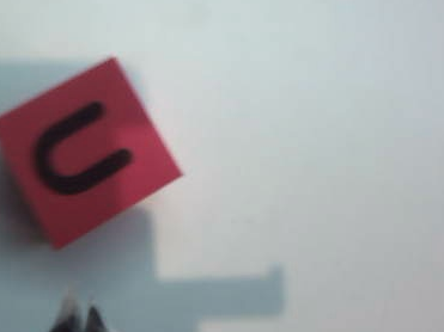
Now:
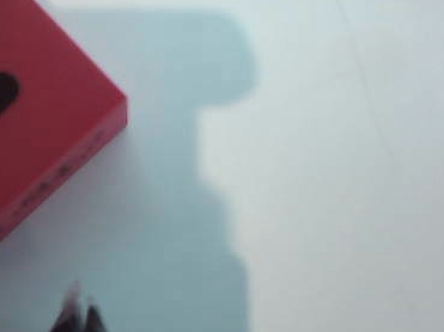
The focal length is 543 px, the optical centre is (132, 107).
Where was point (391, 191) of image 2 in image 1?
[203, 26]
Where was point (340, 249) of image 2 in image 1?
[177, 56]
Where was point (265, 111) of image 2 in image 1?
out of view
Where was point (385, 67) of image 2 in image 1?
out of view
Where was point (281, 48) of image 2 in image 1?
out of view
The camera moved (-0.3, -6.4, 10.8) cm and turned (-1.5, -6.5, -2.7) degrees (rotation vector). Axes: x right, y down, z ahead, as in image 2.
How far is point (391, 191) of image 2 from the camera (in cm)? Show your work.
Match in image 1: (203, 26)
Lens distortion: small
With the camera's turn undone = (203, 26) rotated by (1.5, 6.5, 2.7) degrees = (272, 14)
Parallax in y = 14 − 191 = -177 px
Pixels from centre = 14 − 107 = -93 px
Depth = (focal length × move down − pixels from centre × move ahead) / parallax = (543 × (-6.4) − (-93) × 10.8) / (-177) = (-3475.2 − (-1004.4)) / (-177) = -2470.8 / (-177) = 14.0 cm
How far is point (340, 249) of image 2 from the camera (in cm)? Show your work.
Match in image 1: (177, 56)
Lens distortion: small
With the camera's turn undone = (177, 56) rotated by (1.5, 6.5, 2.7) degrees = (243, 44)
Parallax in y = 44 − 249 = -205 px
Pixels from centre = 44 − 107 = -63 px
Depth = (focal length × move down − pixels from centre × move ahead) / parallax = (543 × (-6.4) − (-63) × 10.8) / (-205) = (-3475.2 − (-680.4)) / (-205) = -2794.8 / (-205) = 13.6 cm
